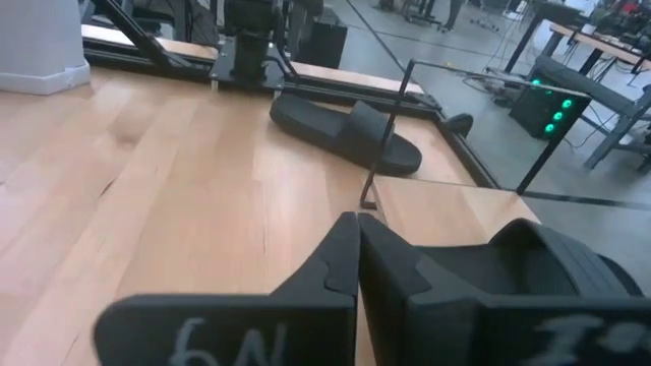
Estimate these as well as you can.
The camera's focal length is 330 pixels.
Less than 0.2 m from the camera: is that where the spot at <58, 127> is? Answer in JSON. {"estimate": false}
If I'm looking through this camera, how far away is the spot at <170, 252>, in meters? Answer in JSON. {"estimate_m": 0.297}
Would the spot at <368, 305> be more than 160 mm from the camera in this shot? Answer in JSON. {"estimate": false}
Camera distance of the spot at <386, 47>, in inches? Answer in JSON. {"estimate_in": 145.0}
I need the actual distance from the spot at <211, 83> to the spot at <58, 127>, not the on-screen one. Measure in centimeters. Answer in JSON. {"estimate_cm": 23.5}
